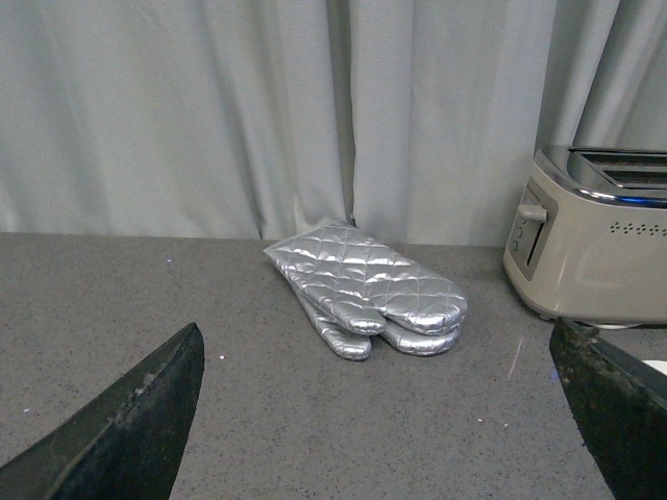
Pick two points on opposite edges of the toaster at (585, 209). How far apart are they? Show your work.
Physical span ~ 22.5 cm
Edges: (585, 148), (585, 321)
Span in pixels = 321 - 148 = 173 px
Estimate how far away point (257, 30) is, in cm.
53.0
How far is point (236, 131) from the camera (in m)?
0.601
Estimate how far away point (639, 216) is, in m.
0.426
